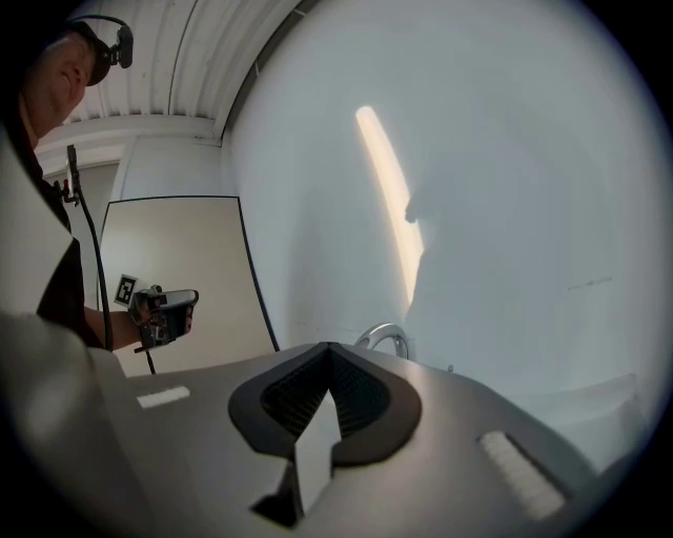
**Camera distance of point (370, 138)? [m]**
0.319

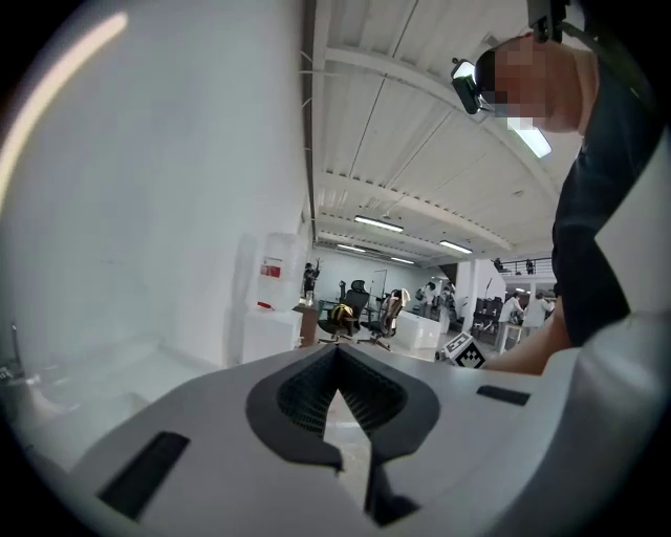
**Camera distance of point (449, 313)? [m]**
4.404

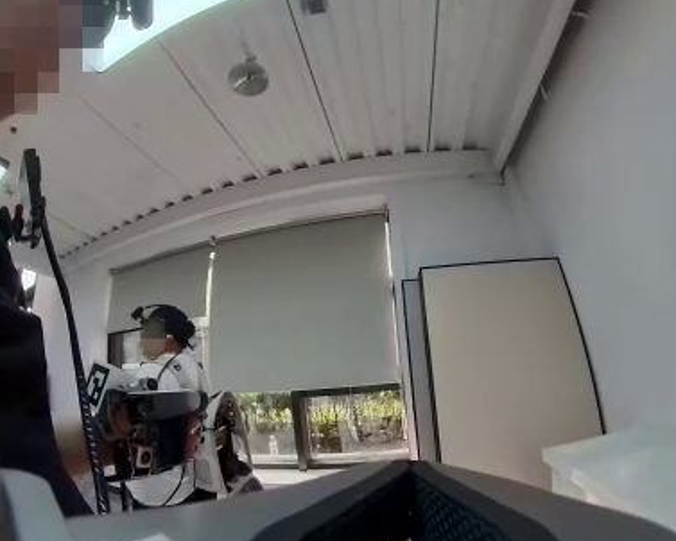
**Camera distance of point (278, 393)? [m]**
2.251

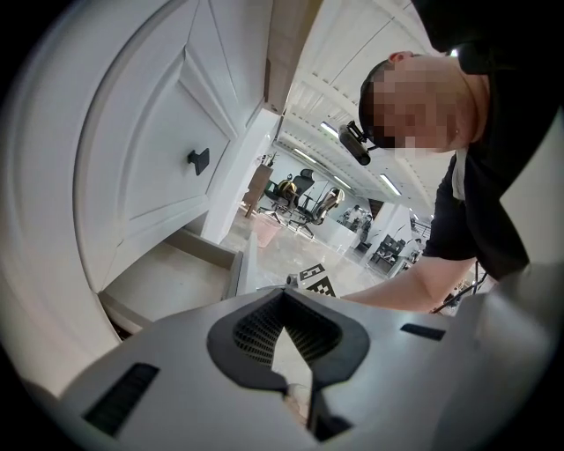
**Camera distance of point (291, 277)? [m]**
0.272

